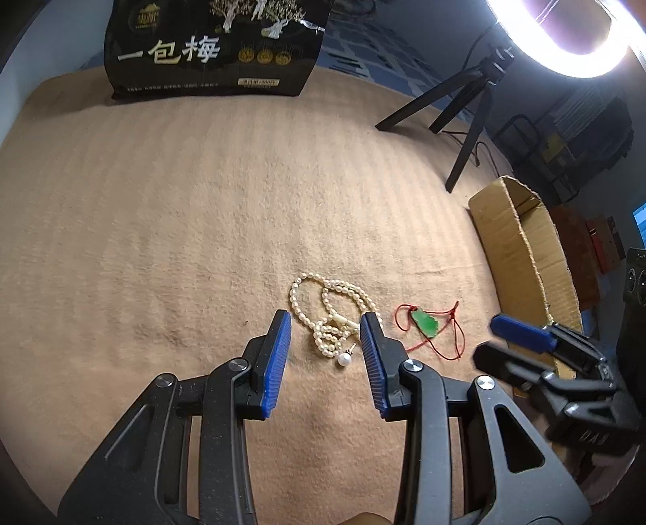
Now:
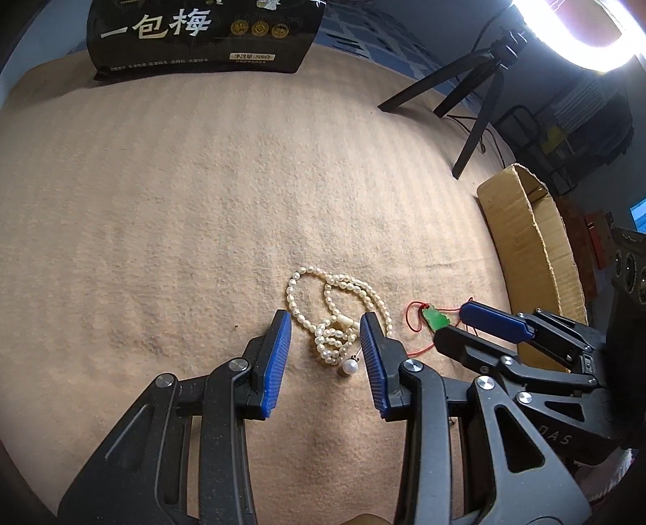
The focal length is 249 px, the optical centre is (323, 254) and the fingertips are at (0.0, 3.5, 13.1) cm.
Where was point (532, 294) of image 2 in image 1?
[522, 299]
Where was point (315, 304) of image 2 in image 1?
[314, 304]
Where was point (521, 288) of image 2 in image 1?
[511, 293]
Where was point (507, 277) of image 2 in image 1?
[497, 283]
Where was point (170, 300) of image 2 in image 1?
[190, 299]
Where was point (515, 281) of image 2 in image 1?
[505, 287]
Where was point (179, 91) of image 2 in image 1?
[192, 114]
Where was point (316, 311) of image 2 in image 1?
[315, 311]
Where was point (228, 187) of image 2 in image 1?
[239, 204]
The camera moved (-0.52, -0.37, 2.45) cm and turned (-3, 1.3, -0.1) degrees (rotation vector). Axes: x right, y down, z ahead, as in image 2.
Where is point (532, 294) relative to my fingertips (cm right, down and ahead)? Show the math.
Same point in image 1: (522, 299)
Lens distortion: too large to triangulate
Depth by eye ≈ 18.0 cm
Right of the camera ≈ 20.8 cm
Down from the camera ≈ 4.0 cm
Offset = (right, down, depth) - fingertips = (20.8, 4.0, 18.0) - (0.0, 3.5, 13.1) = (20.8, 0.5, 4.9) cm
Between the fingers? no
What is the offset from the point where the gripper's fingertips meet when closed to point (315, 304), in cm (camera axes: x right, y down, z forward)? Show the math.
Same point in image 1: (314, 304)
Lens distortion: small
With the camera's turn undone = (314, 304) rotated by (3, -1.3, 0.1) degrees = (308, 291)
Disparity in y = 291 - 304 = -13 px
Pixels from centre = 291 - 254 = 37 px
Depth = (focal length * move down - pixels from centre * move ahead) / disparity = (249 * (-0.37) - 37 * 2.45) / (-13) = (-92.13 - 90.65) / (-13) = -182.78 / (-13) = 14.1 cm
Right of the camera = (x - centre x) * depth / focal length = (315 - 323) * 14.1 / 249 = -0.5 cm
Down from the camera = (y - centre y) * depth / focal length = (304 - 254) * 14.1 / 249 = 2.8 cm
Offset = (right, down, depth) - fingertips = (-0.5, 2.8, 14.1) - (0.0, 3.5, 13.1) = (-0.5, -0.7, 1.0) cm
Between the fingers? maybe
